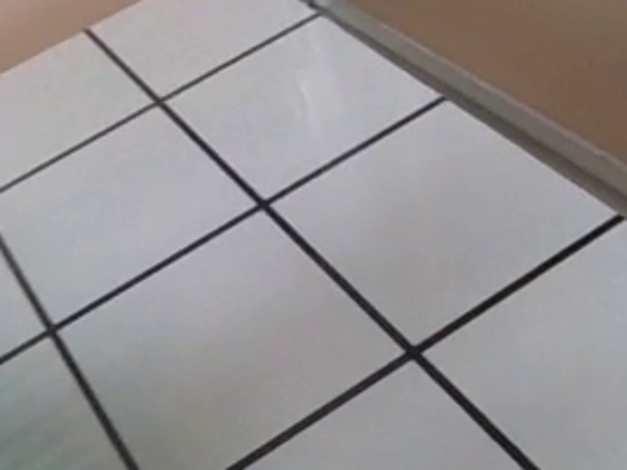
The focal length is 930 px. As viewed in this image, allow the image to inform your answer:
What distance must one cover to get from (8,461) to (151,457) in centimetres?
5.3

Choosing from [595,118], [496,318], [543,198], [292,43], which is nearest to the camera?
[496,318]

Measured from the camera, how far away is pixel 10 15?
502 mm

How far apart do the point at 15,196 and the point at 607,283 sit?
25.6 cm

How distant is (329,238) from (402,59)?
14.9 centimetres

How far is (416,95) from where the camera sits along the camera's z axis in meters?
0.41

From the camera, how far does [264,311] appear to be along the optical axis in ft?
1.12

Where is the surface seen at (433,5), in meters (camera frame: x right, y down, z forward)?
(0.059, -0.115, 0.481)

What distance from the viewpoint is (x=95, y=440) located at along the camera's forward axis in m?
0.31

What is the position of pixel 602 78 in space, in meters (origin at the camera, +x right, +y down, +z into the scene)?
(0.120, -0.065, 0.404)

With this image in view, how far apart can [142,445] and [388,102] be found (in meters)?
0.19

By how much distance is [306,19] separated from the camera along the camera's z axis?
47.5cm

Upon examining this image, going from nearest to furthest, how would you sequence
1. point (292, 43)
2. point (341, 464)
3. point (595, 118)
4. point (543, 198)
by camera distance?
point (341, 464) < point (543, 198) < point (595, 118) < point (292, 43)

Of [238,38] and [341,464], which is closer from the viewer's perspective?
[341,464]

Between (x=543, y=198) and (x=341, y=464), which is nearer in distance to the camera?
(x=341, y=464)

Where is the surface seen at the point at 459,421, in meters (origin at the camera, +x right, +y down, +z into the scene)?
(0.045, 0.059, 0.296)

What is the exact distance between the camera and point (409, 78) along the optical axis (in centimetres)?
42.4

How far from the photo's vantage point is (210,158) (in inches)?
16.16

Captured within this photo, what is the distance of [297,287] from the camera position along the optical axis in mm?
348

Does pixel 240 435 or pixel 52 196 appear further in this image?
pixel 52 196

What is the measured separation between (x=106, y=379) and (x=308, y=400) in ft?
0.25

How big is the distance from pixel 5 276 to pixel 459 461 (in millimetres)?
205

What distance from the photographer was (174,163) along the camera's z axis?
412 millimetres
